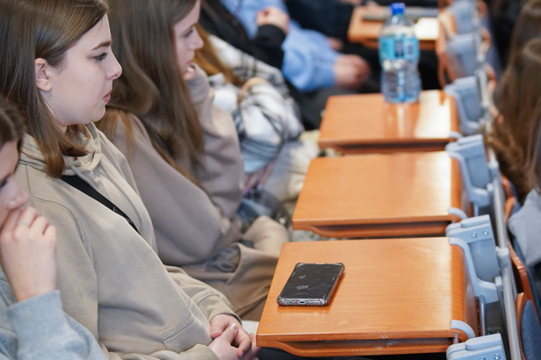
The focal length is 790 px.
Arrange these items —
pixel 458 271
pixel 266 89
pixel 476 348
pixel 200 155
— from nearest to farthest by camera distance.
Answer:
pixel 476 348 < pixel 458 271 < pixel 200 155 < pixel 266 89

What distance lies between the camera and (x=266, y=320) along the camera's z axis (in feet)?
4.95

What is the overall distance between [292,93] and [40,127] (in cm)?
192

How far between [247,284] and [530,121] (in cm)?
97

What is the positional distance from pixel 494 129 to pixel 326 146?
2.18 feet

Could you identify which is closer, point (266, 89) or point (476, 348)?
point (476, 348)

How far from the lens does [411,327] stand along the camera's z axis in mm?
1442

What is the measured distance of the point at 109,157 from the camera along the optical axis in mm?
1710

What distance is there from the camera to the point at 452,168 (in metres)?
2.11

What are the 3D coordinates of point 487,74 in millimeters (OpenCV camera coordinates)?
(942, -459, 3406)

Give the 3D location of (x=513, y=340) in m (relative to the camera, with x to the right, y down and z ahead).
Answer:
(0.48, 0.31, 1.55)

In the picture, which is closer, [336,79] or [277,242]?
[277,242]

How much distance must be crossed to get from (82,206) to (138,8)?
0.72 metres

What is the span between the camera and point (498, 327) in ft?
6.24

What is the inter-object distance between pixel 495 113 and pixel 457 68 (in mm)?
341

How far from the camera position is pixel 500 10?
418 centimetres

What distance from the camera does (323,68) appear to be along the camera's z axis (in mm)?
3622

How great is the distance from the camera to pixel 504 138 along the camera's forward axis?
8.54 feet

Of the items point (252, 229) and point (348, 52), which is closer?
point (252, 229)

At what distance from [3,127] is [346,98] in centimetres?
170

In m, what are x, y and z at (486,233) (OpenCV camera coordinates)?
(0.48, 0.12, 1.76)

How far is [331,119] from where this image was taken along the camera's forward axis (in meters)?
2.52

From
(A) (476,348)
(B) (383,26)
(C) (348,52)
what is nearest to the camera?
(A) (476,348)
